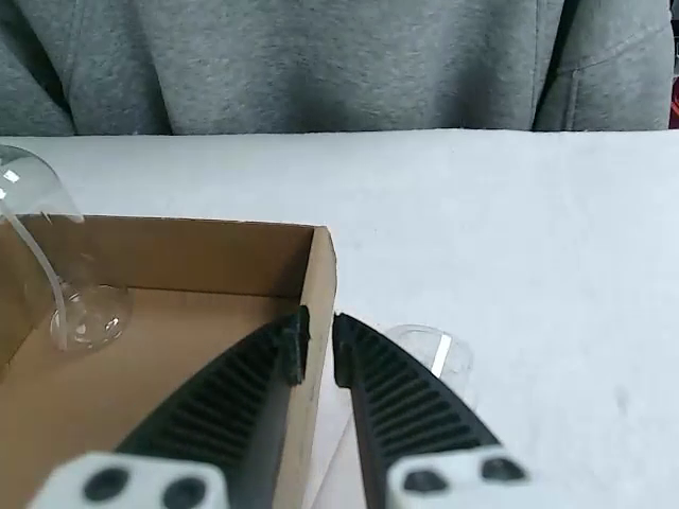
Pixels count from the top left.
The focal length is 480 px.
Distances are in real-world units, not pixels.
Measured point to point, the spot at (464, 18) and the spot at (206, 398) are 11.6 inches apart.
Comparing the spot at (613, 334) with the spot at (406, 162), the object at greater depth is the spot at (406, 162).
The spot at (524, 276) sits 10.3 inches from the camera.
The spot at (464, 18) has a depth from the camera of 12.0 inches.
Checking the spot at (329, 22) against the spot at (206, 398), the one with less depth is the spot at (206, 398).
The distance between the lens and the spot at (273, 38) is 12.8 inches.
